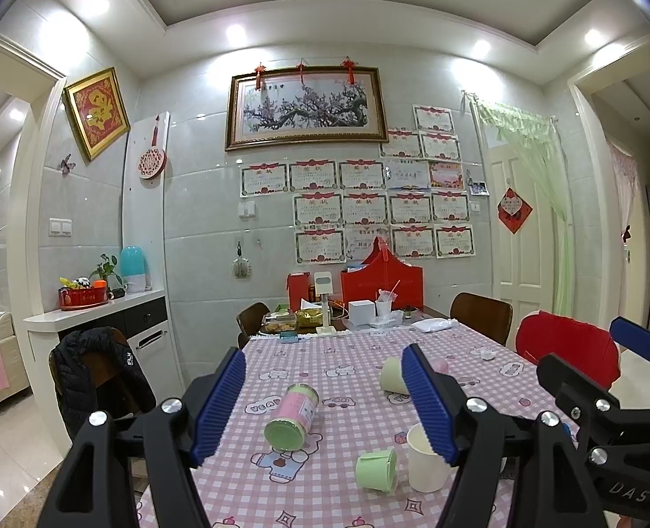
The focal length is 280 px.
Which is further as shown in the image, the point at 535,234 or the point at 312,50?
the point at 535,234

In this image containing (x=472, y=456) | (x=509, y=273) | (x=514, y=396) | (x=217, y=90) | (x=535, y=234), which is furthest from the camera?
(x=509, y=273)

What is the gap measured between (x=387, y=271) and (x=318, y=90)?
3.849ft

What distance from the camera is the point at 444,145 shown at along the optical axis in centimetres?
151.1

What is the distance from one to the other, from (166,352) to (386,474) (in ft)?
5.093

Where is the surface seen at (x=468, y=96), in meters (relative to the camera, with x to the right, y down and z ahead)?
(1.012, -1.201, 1.495)

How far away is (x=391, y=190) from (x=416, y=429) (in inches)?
55.15

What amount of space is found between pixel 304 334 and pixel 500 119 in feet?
6.404

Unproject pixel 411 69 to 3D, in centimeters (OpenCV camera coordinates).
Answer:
(59.6, -134.6, 148.6)

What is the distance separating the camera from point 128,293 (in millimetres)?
1266

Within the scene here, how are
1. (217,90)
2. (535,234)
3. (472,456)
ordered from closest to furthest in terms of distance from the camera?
(472,456)
(217,90)
(535,234)

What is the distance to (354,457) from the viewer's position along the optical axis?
1.121ft

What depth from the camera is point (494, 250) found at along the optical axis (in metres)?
1.543

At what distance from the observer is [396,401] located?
1.633 feet

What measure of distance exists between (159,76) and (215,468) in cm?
234.3

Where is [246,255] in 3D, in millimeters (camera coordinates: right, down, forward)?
(-437, -51, 1502)

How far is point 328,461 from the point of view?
33.5 centimetres

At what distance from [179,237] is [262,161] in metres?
0.669

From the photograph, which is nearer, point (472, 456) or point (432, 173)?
point (472, 456)

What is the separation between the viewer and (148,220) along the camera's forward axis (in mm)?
1447

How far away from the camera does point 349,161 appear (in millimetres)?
1501

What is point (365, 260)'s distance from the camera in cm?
151.8

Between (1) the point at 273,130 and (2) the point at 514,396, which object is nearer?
(2) the point at 514,396
